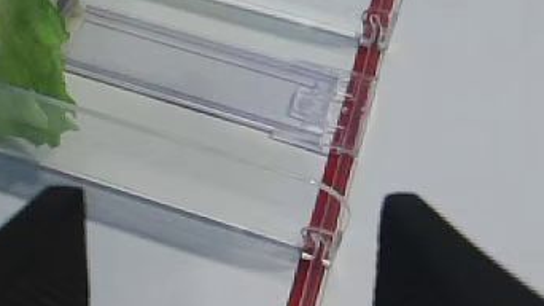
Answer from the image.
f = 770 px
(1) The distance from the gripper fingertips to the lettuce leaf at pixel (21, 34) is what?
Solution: 16.5 centimeters
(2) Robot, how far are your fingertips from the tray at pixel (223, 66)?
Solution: 21.8 centimeters
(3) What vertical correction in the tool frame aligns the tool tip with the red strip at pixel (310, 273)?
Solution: Down: 10.7 centimeters
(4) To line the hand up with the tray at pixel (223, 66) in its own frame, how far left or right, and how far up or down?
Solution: Left: 0.7 centimeters and down: 5.5 centimeters
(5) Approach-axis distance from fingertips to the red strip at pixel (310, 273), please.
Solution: 13.5 centimeters
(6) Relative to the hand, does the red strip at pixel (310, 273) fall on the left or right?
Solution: Right
